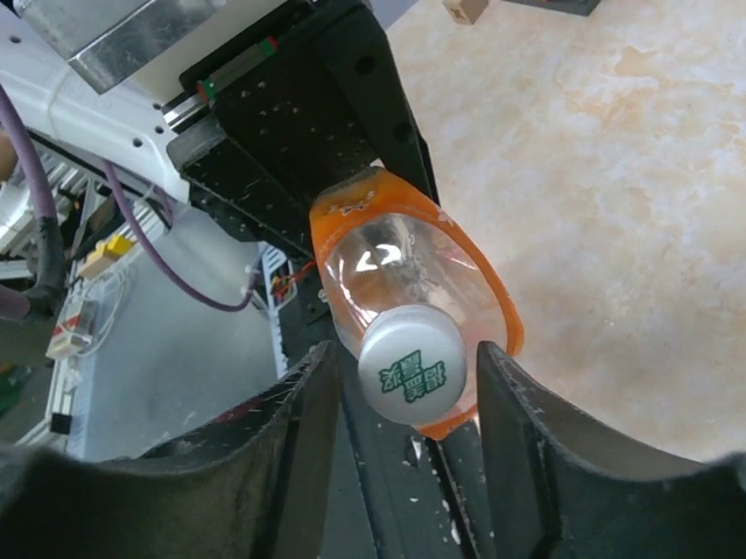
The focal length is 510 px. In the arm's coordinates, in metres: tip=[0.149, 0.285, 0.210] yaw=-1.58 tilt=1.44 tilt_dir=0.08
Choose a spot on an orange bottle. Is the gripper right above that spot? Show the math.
Orange bottle: at (382, 290)
Spot straight below the gripper: (408, 352)
Error right in the image ≈ -0.009 m
Error up in the image ≈ 0.023 m
Image right, in the arm's axes = (cos(yaw), sin(yaw)) = (cos(-1.58), sin(-1.58)) = (-0.009, -1.000)
Image up, in the arm's axes = (-sin(yaw), cos(yaw)) = (1.000, -0.009)
Move = error right × image right + error up × image up = -0.009 × (-0.009, -1.000) + 0.023 × (1.000, -0.009) = (0.023, 0.009) m
Goal = tip + move = (0.149, 0.285) + (0.023, 0.009) = (0.172, 0.294) m
Length of the move = √(0.023² + 0.009²) = 0.025 m
Lined up (within 0.02 m)? 0.025 ≥ 0.02, so no
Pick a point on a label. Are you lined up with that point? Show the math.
Label: at (420, 379)
Spot straight below the gripper: (408, 352)
Error right in the image ≈ 0.009 m
Error up in the image ≈ -0.012 m
Image right, in the arm's axes = (cos(yaw), sin(yaw)) = (cos(-1.58), sin(-1.58)) = (-0.009, -1.000)
Image up, in the arm's axes = (-sin(yaw), cos(yaw)) = (1.000, -0.009)
Move = error right × image right + error up × image up = 0.009 × (-0.009, -1.000) + (-0.012) × (1.000, -0.009) = (-0.012, -0.009) m
Goal = tip + move = (0.149, 0.285) + (-0.012, -0.009) = (0.137, 0.276) m
Length of the move = √((-0.012)² + (-0.009)²) = 0.015 m
Lined up (within 0.02 m)? 0.015 < 0.02, so yes
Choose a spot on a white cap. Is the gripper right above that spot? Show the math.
White cap: at (413, 348)
Spot straight below the gripper: (408, 352)
Error right in the image ≈ 0.010 m
Error up in the image ≈ -0.006 m
Image right, in the arm's axes = (cos(yaw), sin(yaw)) = (cos(-1.58), sin(-1.58)) = (-0.009, -1.000)
Image up, in the arm's axes = (-sin(yaw), cos(yaw)) = (1.000, -0.009)
Move = error right × image right + error up × image up = 0.010 × (-0.009, -1.000) + (-0.006) × (1.000, -0.009) = (-0.006, -0.010) m
Goal = tip + move = (0.149, 0.285) + (-0.006, -0.010) = (0.143, 0.275) m
Length of the move = √((-0.006)² + (-0.010)²) = 0.012 m
Lined up (within 0.02 m)? 0.012 < 0.02, so yes
